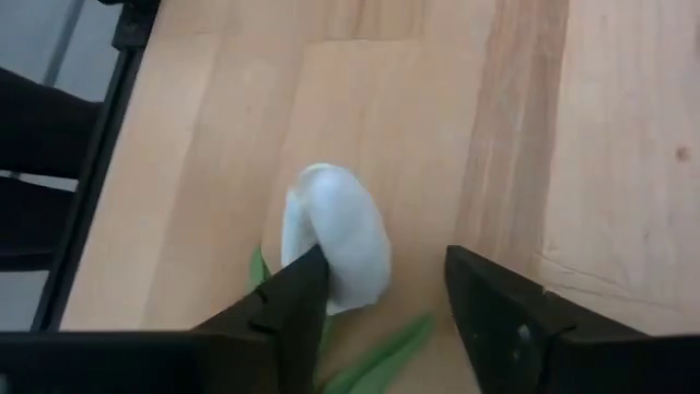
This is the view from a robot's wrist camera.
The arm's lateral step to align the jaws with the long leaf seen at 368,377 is 0.2 inches left.
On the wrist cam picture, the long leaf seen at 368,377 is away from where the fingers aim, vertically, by 1.5 inches down.
